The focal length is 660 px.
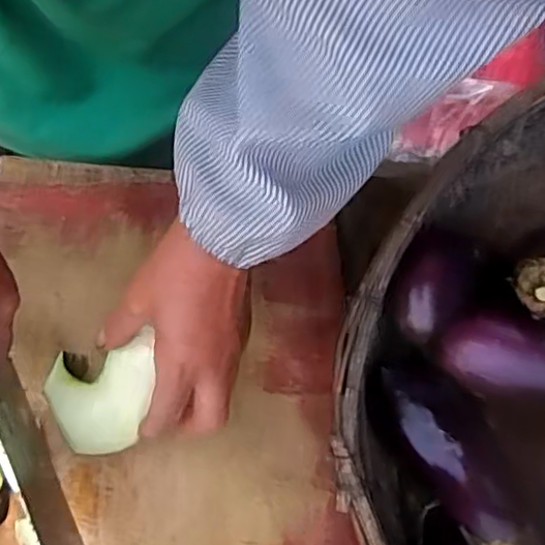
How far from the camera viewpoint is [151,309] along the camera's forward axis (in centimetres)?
38.7

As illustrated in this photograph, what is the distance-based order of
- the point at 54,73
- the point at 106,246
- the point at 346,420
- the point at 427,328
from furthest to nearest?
the point at 54,73
the point at 106,246
the point at 427,328
the point at 346,420

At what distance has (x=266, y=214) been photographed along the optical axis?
0.361m

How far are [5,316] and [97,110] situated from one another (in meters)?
0.295

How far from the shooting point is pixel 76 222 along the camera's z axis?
0.493 m

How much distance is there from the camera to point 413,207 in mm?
427

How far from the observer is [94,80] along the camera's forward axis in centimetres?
57.7

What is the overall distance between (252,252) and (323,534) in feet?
0.702

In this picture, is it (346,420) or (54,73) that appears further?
(54,73)

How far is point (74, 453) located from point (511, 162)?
37.0cm

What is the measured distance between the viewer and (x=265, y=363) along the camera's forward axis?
19.28 inches

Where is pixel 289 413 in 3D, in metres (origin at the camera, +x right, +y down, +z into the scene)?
(0.009, 0.101, 0.482)

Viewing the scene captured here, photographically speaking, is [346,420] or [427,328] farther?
[427,328]

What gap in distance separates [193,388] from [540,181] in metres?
0.325

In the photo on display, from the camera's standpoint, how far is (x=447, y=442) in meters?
0.436

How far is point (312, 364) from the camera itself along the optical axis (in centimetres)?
49.8

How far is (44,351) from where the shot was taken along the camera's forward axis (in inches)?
17.86

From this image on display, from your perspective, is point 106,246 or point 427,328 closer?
point 427,328

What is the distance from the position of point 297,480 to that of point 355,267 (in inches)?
7.50

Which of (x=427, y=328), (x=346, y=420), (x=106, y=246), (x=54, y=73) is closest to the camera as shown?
(x=346, y=420)

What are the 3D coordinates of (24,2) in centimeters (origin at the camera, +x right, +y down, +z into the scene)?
(-20.9, -22.7, 52.4)

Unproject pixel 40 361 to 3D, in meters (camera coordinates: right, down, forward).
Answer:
(-0.166, 0.064, 0.450)

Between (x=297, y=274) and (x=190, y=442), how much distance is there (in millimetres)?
154
